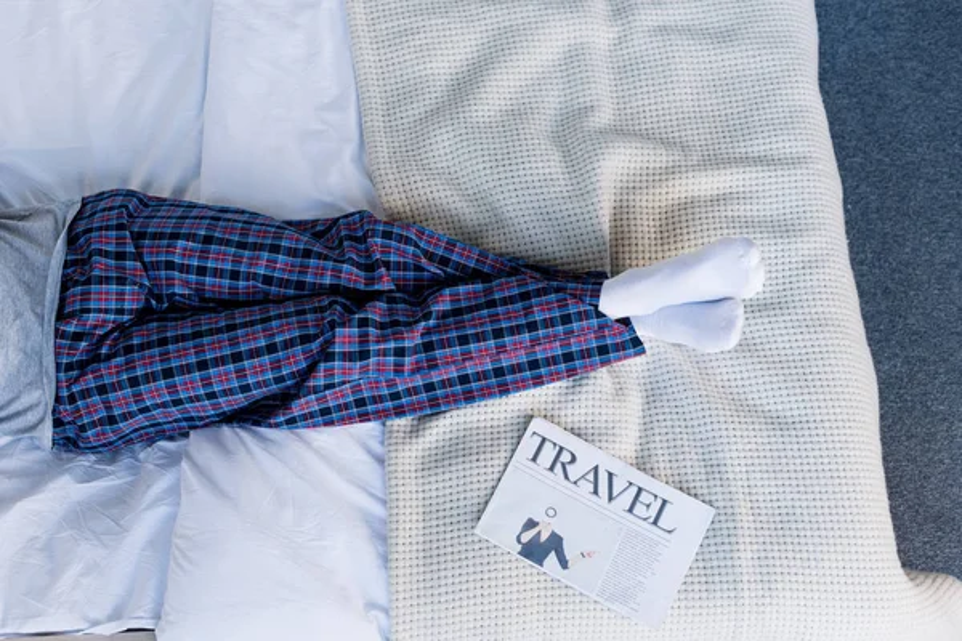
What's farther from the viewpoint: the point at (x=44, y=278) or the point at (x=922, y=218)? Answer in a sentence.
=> Depth comparison of the point at (x=44, y=278) and the point at (x=922, y=218): the farther is the point at (x=922, y=218).
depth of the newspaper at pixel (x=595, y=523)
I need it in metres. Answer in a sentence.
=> Seen from the camera, the newspaper at pixel (x=595, y=523) lies at a depth of 2.25 m.
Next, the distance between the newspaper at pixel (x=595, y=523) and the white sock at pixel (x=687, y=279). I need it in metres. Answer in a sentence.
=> The segment joining the newspaper at pixel (x=595, y=523) and the white sock at pixel (x=687, y=279) has a length of 0.45 m.
